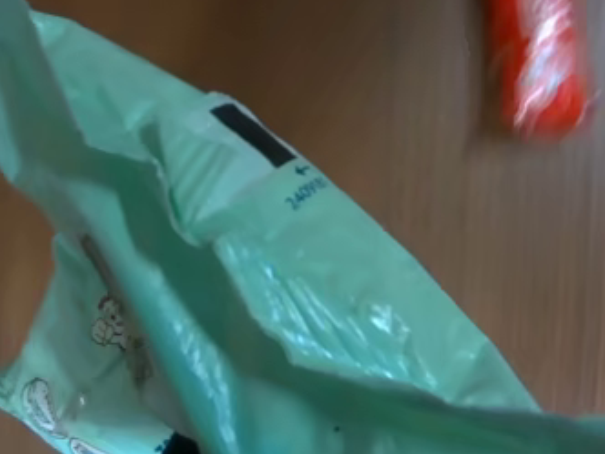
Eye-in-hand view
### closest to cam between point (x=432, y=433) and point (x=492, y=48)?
Of point (x=432, y=433) and point (x=492, y=48), the shallower in depth is point (x=432, y=433).

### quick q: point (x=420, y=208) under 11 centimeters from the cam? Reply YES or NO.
NO

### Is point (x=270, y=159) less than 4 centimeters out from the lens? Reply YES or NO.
NO

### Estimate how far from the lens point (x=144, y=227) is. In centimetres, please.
The camera sees point (x=144, y=227) at a depth of 8.5 centimeters.

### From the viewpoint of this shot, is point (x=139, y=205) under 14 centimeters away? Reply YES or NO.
YES

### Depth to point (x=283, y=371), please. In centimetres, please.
Point (x=283, y=371) sits 7.6 centimeters from the camera.

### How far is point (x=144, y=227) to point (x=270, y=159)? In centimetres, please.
Going straight from point (x=144, y=227) to point (x=270, y=159) covers 2.3 centimeters.

